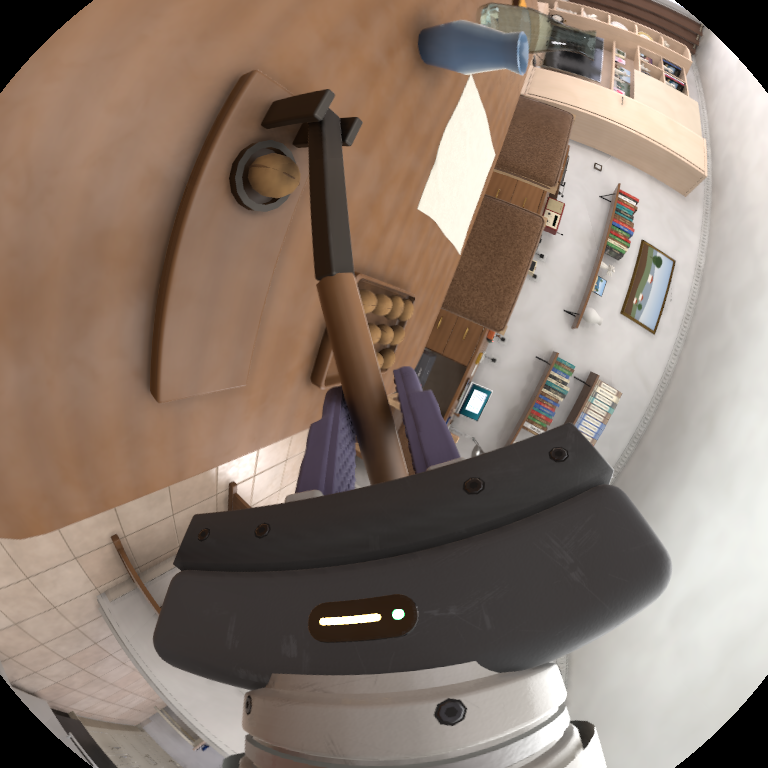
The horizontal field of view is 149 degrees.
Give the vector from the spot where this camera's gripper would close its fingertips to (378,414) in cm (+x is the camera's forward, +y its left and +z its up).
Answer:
(-2.4, -0.3, -0.9)

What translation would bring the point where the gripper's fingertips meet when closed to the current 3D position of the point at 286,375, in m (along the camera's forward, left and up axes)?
(0.163, 0.105, 0.014)

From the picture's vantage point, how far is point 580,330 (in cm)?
214.8

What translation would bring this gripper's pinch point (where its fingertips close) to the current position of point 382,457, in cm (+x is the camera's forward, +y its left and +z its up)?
(-2.4, -0.5, -2.9)

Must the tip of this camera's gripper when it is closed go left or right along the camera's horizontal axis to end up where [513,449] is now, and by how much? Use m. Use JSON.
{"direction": "right", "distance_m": 0.035}

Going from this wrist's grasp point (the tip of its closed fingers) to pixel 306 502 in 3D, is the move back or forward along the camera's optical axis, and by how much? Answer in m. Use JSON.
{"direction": "back", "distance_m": 0.087}

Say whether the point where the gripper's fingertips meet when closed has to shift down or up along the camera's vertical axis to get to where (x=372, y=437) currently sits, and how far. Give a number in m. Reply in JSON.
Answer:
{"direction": "down", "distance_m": 0.019}

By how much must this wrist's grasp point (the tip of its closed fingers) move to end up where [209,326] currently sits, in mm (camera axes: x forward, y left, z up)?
(26, 119, 46)

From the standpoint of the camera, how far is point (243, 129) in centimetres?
11.6

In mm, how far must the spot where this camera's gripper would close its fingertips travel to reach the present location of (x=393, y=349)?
366

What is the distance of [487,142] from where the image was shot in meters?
0.464

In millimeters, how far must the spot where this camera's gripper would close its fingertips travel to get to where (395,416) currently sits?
1755

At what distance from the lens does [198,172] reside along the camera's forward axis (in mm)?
114

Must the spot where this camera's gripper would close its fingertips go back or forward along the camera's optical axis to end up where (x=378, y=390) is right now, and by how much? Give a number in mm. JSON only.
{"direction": "back", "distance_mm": 22}

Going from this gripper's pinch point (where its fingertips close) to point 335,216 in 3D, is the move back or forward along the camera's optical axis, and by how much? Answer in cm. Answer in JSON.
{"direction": "back", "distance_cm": 2.7}

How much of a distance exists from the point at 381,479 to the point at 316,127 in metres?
0.193

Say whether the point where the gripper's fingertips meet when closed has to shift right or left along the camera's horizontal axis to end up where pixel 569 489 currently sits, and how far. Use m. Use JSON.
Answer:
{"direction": "right", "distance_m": 0.042}

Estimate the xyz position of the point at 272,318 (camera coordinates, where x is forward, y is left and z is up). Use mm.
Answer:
(257, 106, 62)
